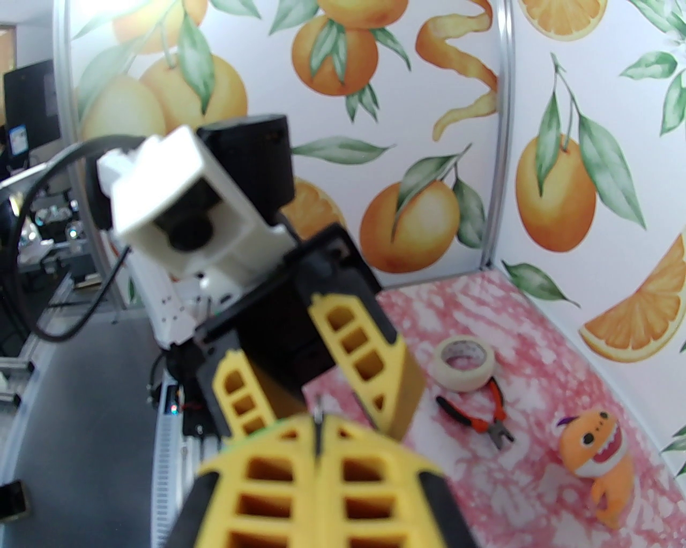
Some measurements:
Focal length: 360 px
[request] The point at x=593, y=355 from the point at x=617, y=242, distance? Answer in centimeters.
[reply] around 25.0 cm
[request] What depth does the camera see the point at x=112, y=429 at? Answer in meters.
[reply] around 0.495 m
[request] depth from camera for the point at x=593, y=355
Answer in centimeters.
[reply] around 57.0 cm
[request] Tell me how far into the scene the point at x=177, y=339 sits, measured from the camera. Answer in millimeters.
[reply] around 487 mm
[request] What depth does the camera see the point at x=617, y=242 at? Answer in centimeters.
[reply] around 49.6 cm
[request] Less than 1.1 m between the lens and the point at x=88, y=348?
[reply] yes
